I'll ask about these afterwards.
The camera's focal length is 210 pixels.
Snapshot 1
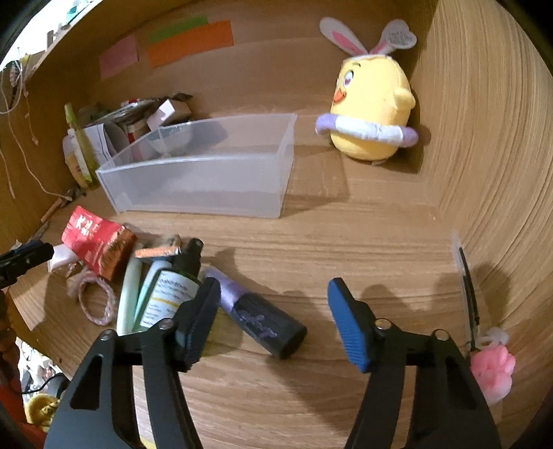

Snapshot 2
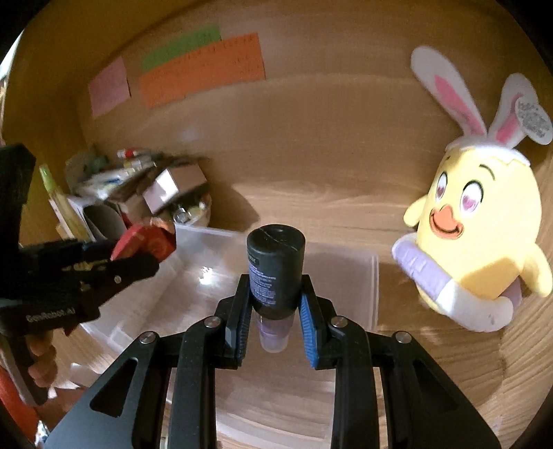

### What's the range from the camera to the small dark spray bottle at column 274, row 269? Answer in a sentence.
Judging by eye, the small dark spray bottle at column 274, row 269 is 87 mm from the camera.

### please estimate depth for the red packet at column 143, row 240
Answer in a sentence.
The image puts the red packet at column 143, row 240 at a depth of 143 mm.

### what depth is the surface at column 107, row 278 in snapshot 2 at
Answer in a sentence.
Relative to the camera, the surface at column 107, row 278 in snapshot 2 sits at a depth of 103 mm.

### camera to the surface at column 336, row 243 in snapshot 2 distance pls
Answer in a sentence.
Relative to the camera, the surface at column 336, row 243 in snapshot 2 sits at a depth of 286 mm.

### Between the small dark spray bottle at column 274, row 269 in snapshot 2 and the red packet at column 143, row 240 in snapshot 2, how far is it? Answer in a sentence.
Going straight from the red packet at column 143, row 240 in snapshot 2 to the small dark spray bottle at column 274, row 269 in snapshot 2 covers 115 mm.

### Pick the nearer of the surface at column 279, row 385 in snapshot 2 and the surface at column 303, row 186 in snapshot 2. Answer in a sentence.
Between the surface at column 279, row 385 in snapshot 2 and the surface at column 303, row 186 in snapshot 2, the one that comes first in depth is the surface at column 279, row 385 in snapshot 2.

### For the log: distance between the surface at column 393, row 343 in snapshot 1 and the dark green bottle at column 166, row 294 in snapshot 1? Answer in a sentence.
The 3D distance between the surface at column 393, row 343 in snapshot 1 and the dark green bottle at column 166, row 294 in snapshot 1 comes to 125 mm.

